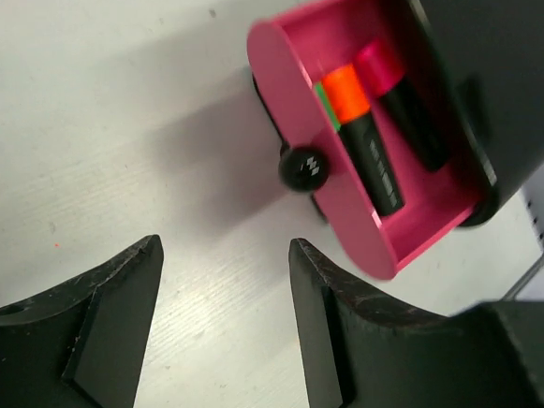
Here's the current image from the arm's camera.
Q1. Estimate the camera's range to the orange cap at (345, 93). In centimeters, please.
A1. 23.8 cm or so.

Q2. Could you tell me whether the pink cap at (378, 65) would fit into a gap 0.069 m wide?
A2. Yes

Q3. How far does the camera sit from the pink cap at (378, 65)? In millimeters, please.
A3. Estimated at 251 mm.

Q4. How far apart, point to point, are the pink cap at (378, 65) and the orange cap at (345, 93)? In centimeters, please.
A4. They're about 3.7 cm apart.

